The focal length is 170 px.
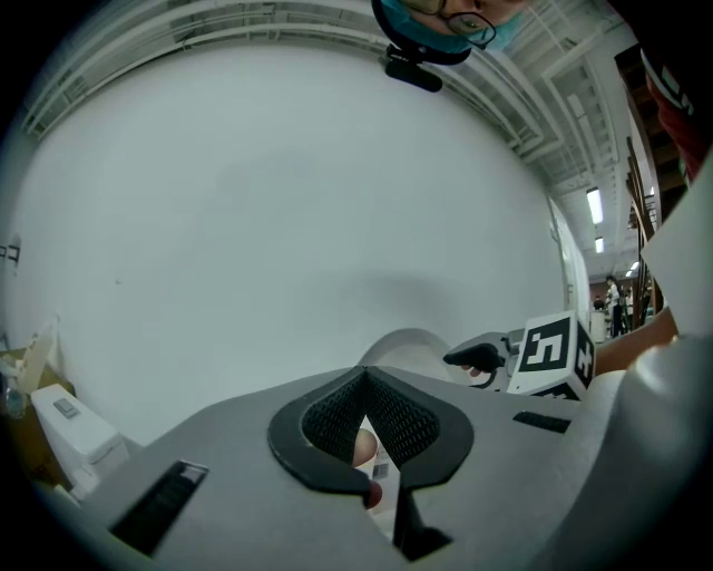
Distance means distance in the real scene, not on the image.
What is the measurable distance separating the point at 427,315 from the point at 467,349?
0.177 metres

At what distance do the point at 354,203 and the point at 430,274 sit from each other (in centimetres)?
26.7

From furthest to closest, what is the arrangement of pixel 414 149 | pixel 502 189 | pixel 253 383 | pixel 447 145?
pixel 502 189 → pixel 447 145 → pixel 414 149 → pixel 253 383

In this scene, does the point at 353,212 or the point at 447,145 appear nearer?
the point at 353,212

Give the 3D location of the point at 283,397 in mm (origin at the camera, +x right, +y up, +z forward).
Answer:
(-34, -52, 66)

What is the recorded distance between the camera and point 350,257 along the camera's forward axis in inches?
14.46

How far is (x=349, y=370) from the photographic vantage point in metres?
0.098

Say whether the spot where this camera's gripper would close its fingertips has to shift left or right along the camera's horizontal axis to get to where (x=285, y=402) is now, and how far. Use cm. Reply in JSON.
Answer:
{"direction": "left", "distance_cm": 3.9}

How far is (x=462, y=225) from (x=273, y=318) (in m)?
0.611

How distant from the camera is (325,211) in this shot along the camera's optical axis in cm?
36.2

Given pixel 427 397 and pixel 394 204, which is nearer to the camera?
pixel 427 397

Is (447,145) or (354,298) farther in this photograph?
(447,145)

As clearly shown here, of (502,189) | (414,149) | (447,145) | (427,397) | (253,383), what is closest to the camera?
(427,397)

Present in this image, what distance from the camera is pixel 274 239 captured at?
0.325 meters

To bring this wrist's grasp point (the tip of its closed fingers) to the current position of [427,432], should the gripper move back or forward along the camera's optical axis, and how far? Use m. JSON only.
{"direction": "back", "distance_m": 0.055}

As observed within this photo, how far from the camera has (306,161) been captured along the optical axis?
36.2 centimetres

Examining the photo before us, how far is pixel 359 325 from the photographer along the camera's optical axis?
35.5 cm

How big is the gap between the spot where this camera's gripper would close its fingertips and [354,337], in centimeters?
24.6

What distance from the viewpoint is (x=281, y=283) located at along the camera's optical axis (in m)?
0.321

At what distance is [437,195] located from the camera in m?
0.474

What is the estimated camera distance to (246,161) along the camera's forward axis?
31.8 cm

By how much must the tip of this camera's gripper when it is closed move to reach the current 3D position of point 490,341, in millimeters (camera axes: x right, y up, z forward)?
(190, -31, 94)

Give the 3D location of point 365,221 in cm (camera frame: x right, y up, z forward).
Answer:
(2.3, 15.2, 38.8)

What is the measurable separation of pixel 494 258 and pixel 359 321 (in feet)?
1.890

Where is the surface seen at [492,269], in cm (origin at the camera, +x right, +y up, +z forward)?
(50.5, 5.7, 52.3)

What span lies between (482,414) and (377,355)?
290mm

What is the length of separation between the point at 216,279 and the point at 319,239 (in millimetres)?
230
